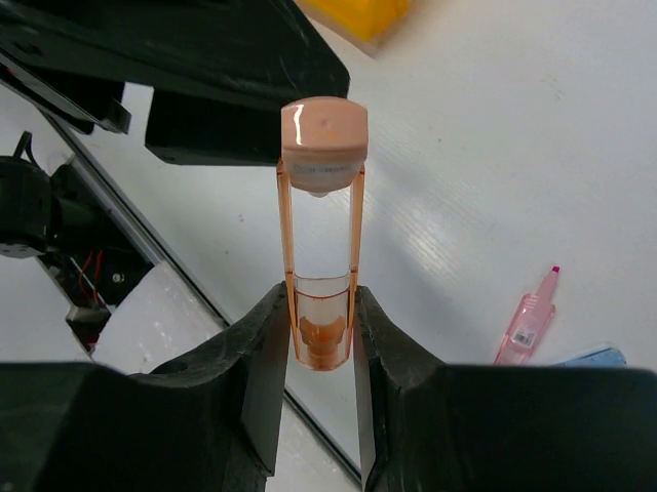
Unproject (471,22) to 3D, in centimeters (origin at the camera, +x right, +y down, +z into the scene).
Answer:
(13.7, -22.6, 40.7)

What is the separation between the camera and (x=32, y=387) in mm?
33

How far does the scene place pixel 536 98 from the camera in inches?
14.87

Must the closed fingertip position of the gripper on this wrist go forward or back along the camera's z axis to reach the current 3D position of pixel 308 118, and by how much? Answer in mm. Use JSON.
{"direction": "back", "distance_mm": 48}

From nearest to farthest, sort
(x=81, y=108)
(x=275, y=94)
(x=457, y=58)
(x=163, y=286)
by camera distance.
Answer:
(x=275, y=94), (x=81, y=108), (x=457, y=58), (x=163, y=286)

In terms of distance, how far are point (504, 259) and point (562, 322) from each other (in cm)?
7.0

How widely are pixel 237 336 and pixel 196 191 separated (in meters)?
0.402

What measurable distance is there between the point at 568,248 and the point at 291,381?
0.933 feet

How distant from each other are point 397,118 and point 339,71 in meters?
0.327

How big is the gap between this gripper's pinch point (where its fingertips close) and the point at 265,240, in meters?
0.289

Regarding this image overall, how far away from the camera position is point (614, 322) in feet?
1.085

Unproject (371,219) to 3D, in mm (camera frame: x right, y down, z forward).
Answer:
(33, -23, 401)

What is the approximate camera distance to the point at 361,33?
16.08 inches

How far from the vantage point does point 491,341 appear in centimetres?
35.3

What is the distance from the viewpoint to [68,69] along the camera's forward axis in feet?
0.323

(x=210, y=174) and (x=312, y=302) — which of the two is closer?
(x=312, y=302)

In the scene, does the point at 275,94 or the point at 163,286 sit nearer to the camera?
the point at 275,94

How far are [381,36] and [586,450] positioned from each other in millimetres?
468

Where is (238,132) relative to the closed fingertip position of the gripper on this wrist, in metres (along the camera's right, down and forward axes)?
(-0.031, -0.061, 0.002)

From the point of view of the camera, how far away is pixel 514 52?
390 millimetres

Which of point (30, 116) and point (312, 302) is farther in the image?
point (30, 116)

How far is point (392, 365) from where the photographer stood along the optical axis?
0.077 metres

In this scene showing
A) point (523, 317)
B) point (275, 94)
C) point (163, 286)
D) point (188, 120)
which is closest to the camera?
point (275, 94)

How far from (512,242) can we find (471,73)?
0.174 metres

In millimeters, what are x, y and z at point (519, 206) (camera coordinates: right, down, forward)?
(166, -33, 366)

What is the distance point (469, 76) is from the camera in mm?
398

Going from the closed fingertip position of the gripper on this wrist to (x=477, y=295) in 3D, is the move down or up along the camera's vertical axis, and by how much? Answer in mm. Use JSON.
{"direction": "down", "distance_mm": 28}
